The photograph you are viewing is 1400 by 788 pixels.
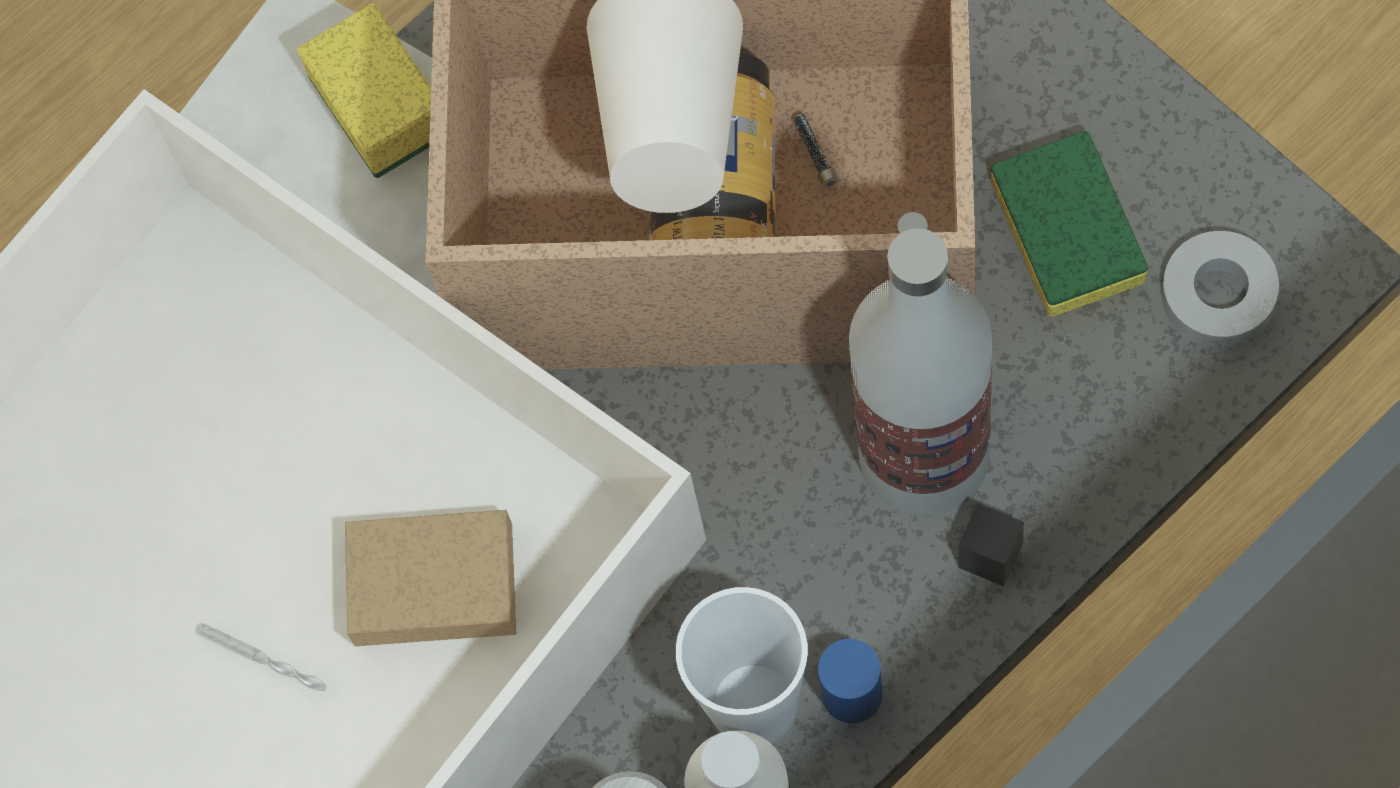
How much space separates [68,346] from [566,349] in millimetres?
307

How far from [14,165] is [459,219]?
4.118 ft

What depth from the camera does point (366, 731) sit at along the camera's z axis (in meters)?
1.911

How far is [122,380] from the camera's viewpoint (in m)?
1.997

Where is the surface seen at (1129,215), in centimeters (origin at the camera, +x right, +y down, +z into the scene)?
(25.6, -10.6, 199.0)

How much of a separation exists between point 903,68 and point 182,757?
59.6 centimetres

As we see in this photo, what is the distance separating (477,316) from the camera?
190.3 centimetres

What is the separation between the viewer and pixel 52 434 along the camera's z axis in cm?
198.9

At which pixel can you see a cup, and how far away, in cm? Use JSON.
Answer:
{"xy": [744, 661], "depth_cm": 190.0}

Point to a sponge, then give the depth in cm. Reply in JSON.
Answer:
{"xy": [371, 89], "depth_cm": 201.0}

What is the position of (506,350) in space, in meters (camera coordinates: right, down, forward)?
(-0.108, -0.024, 1.860)

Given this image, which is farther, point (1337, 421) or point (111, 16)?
point (111, 16)

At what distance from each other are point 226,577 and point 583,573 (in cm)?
21.0

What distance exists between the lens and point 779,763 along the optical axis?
5.823 ft

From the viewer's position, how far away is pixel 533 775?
1.898m

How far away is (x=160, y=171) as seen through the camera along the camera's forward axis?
199.5 cm

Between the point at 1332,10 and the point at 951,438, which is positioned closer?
the point at 951,438

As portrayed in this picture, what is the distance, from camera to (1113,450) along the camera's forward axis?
1.940 m
